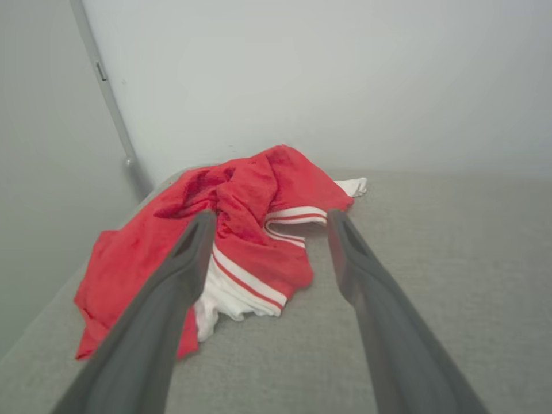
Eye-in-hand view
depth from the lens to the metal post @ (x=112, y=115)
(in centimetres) 65.0 centimetres or so.
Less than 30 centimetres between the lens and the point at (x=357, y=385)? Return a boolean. true
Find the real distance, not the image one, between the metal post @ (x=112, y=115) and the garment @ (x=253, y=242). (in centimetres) 60.2 centimetres or so.
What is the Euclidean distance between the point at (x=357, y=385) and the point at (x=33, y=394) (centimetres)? Around 23.3 centimetres, point to point.
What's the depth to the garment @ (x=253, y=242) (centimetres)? 23.6 centimetres, roughly.
